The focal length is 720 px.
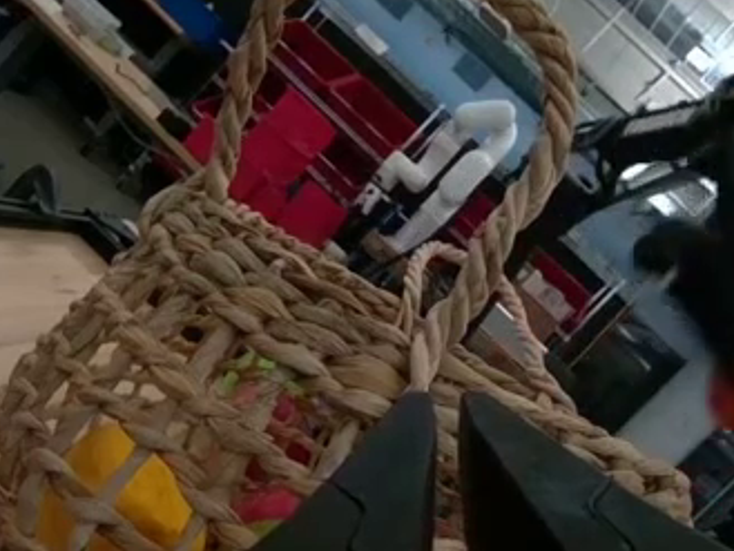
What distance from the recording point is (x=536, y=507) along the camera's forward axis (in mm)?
69

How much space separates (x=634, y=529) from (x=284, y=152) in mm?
2362

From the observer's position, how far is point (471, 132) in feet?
7.50

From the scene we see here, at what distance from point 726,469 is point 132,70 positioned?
3.58 metres

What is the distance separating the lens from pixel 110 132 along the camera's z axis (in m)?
3.62

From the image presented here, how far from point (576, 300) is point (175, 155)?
89.82 inches

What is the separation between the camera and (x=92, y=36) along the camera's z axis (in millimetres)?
2745

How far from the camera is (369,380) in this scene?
205 mm

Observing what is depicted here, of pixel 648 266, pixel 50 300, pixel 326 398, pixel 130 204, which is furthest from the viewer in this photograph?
pixel 130 204

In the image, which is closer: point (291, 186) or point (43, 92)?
point (291, 186)

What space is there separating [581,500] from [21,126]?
3.73m

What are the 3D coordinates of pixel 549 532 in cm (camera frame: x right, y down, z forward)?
(1.7, 2.4, 6.6)

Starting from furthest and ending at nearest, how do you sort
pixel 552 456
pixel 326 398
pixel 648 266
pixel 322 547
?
pixel 648 266 → pixel 326 398 → pixel 552 456 → pixel 322 547

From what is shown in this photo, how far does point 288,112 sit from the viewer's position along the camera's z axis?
2341 millimetres

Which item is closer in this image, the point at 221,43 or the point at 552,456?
the point at 552,456

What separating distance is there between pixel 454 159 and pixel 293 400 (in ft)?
7.11

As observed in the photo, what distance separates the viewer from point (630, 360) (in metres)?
3.86

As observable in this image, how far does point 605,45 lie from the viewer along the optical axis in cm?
373.0

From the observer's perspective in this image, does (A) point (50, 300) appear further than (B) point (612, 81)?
No

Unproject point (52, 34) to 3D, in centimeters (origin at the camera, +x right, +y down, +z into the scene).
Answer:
(-106.8, -81.8, 250.9)

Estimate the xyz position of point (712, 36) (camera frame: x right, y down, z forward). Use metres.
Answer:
(1.537, -1.059, 3.181)

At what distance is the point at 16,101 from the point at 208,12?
1.04 meters

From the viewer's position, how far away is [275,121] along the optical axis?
233.6 cm
